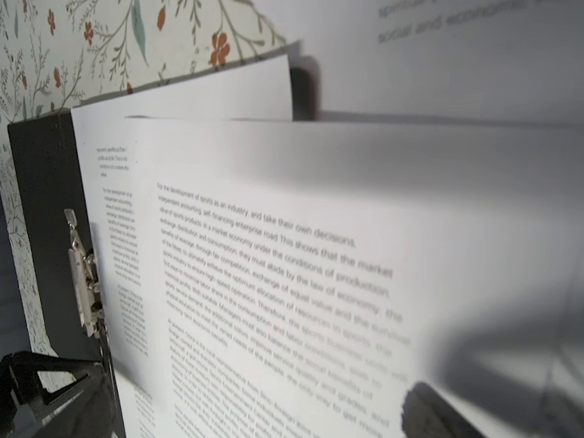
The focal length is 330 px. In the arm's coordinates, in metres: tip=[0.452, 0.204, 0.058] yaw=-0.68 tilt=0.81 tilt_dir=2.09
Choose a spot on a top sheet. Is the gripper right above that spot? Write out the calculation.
Top sheet: at (315, 284)
Where the gripper would land: (336, 339)
Gap right in the picture ~ -0.009 m
Gap up in the picture ~ 0.018 m
Picture right, in the arm's axes = (cos(yaw), sin(yaw)) = (cos(-0.68), sin(-0.68)) = (0.778, -0.629)
Picture up, in the arm's axes = (-sin(yaw), cos(yaw)) = (0.629, 0.778)
Move = gap right * picture right + gap up * picture up = -0.009 * (0.778, -0.629) + 0.018 * (0.629, 0.778) = (0.004, 0.020) m
Target = tip + move = (0.452, 0.204) + (0.004, 0.020) = (0.456, 0.224) m
Length of the move = sqrt(0.004**2 + 0.020**2) = 0.02040 m
Lined up (within 0.02 m)? 0.02040 >= 0.02, so no
